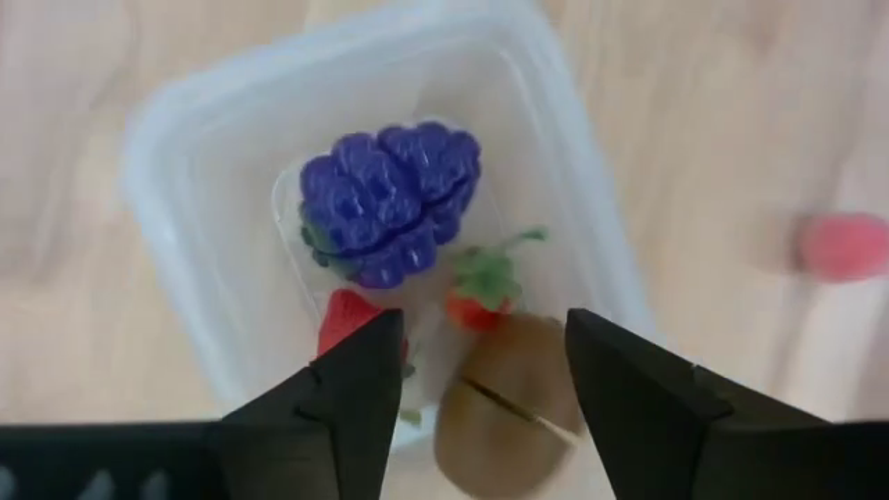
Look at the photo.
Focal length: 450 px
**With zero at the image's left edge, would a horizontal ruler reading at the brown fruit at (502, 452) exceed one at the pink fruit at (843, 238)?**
No

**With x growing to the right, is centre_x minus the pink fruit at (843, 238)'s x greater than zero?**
No

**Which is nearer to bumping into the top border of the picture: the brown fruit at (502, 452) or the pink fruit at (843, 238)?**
The pink fruit

